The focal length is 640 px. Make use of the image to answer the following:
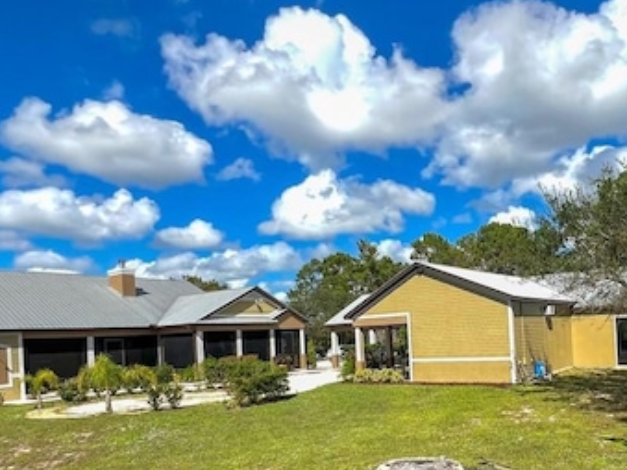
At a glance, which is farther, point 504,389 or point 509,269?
point 509,269

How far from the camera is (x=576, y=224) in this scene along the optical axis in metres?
17.8

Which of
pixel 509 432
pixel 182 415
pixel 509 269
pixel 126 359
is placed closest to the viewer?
pixel 509 432

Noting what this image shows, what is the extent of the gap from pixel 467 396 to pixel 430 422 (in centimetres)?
409

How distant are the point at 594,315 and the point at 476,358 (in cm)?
733

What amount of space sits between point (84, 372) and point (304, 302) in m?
39.0

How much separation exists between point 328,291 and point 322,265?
771cm

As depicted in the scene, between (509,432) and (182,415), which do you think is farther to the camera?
(182,415)

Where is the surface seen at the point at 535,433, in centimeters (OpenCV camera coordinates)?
(464, 415, 1306)

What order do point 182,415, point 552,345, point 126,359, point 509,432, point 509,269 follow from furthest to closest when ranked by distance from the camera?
point 509,269, point 126,359, point 552,345, point 182,415, point 509,432

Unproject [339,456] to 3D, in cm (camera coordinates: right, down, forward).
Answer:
(52, 422, 1228)

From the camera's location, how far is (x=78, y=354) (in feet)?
105

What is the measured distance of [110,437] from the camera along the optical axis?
16659 mm

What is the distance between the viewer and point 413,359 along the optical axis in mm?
23572

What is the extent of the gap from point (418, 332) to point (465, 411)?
7.25 meters

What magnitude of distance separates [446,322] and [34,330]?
18101 millimetres

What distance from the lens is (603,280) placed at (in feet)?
53.3

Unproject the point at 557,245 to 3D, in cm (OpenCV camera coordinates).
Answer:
(791, 33, 2017)

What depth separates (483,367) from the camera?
21776 mm

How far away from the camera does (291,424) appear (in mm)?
16645

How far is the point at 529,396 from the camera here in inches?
715

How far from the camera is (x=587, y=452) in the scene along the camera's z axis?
36.8 ft
